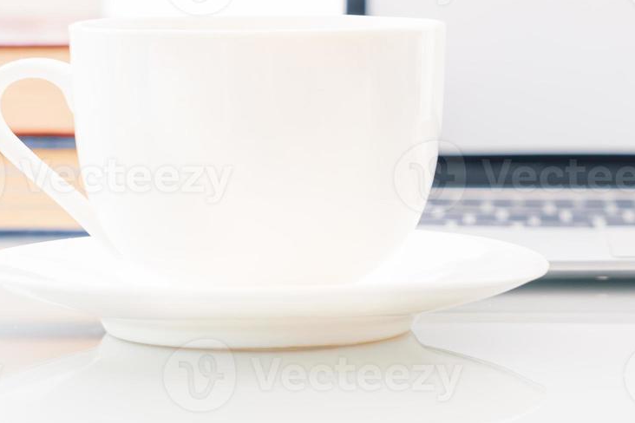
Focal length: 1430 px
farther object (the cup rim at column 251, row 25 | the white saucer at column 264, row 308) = cup rim
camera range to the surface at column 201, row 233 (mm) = 341
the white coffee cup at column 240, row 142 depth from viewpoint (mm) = 339
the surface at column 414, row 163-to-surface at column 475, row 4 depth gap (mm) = 241
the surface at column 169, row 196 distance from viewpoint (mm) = 340
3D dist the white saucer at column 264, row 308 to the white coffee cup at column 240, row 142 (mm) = 42
